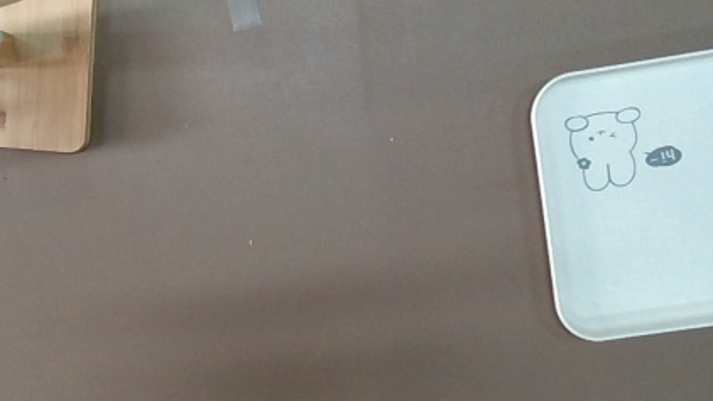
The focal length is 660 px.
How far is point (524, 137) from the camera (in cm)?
53.4
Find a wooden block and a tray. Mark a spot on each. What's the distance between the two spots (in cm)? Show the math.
Wooden block: pixel (32, 102), depth ~ 55.5 cm
Tray: pixel (671, 156), depth ~ 52.4 cm
Offset in the image plane ~ 52.7 cm
Depth offset = 55.5 - 52.4 = 3.1 cm
Distance = sqrt(offset in the image plane**2 + depth offset**2) = sqrt(52.7**2 + 3.1**2) = 52.8 cm
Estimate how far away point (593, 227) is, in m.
0.532
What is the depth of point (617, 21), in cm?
52.2
